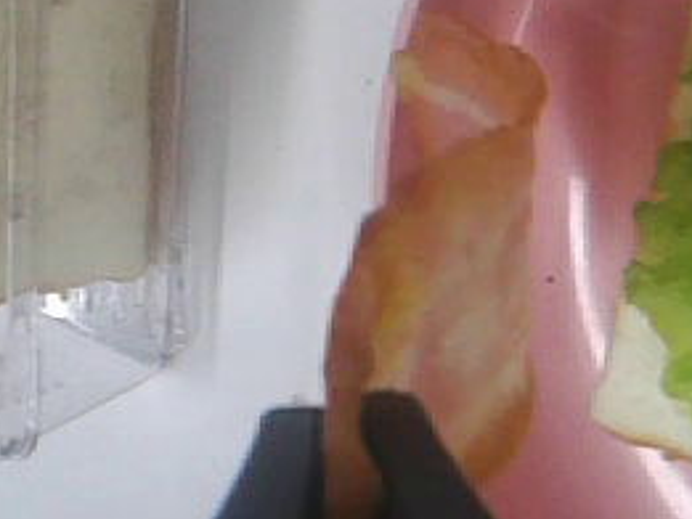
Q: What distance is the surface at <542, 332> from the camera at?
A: 24.4 centimeters
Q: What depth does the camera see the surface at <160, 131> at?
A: 31.4 centimeters
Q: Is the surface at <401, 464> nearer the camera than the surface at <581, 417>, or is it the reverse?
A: The surface at <401, 464>
